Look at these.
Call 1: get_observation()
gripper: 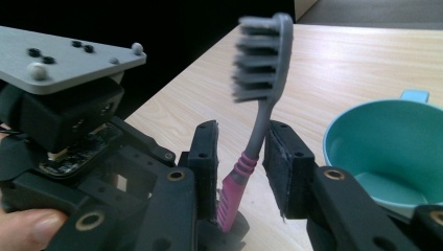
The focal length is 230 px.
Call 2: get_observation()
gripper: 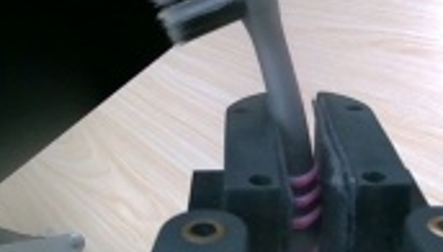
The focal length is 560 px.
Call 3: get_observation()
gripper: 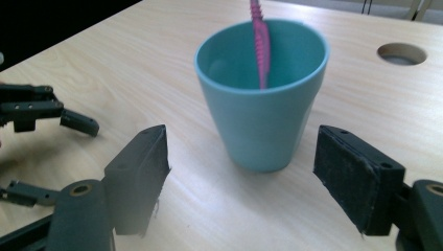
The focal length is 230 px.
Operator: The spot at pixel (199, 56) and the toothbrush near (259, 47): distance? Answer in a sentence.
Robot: Between the spot at pixel (199, 56) and the toothbrush near (259, 47), the distance is 5cm.
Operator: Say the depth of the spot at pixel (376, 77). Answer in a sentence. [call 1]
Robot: The spot at pixel (376, 77) sits 32cm from the camera.
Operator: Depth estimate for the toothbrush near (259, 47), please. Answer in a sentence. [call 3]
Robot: By my estimate, the toothbrush near (259, 47) is 18cm from the camera.
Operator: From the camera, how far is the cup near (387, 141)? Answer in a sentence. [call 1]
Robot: The cup near (387, 141) is at a depth of 20cm.
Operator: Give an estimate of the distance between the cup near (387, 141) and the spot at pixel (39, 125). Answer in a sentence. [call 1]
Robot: The direct distance between the cup near (387, 141) and the spot at pixel (39, 125) works out to 25cm.
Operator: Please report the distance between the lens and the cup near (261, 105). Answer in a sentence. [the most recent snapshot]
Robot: Measured from the camera, the cup near (261, 105) is 13cm away.
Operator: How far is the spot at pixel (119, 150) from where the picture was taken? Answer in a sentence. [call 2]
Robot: The spot at pixel (119, 150) has a depth from the camera of 53cm.
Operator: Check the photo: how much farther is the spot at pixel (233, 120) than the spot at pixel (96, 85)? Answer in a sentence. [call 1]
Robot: The depth offset of the spot at pixel (233, 120) relative to the spot at pixel (96, 85) is 27cm.
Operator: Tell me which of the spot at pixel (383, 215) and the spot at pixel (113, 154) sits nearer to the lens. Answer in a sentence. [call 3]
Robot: Between the spot at pixel (383, 215) and the spot at pixel (113, 154), the one more in the foreground is the spot at pixel (383, 215).
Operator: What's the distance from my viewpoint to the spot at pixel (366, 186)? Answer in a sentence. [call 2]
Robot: The camera sees the spot at pixel (366, 186) at a depth of 8cm.
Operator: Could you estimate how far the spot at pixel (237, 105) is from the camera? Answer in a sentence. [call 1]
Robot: The picture puts the spot at pixel (237, 105) at a depth of 41cm.
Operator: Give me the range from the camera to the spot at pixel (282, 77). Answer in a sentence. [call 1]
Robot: By my estimate, the spot at pixel (282, 77) is 8cm from the camera.
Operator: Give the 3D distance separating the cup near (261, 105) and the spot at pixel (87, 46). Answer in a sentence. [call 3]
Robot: A straight line from the cup near (261, 105) to the spot at pixel (87, 46) would be 45cm long.
